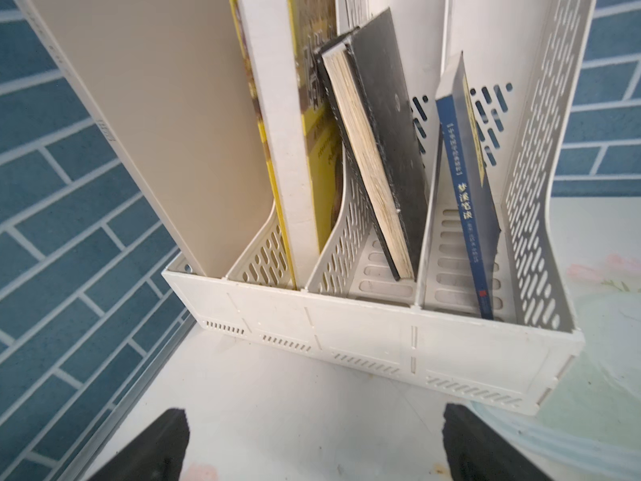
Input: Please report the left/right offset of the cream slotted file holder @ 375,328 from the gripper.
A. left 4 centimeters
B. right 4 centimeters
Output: B
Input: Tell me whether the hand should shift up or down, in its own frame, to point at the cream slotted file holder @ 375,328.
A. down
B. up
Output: A
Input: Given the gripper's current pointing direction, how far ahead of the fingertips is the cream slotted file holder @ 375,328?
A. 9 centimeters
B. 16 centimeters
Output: A
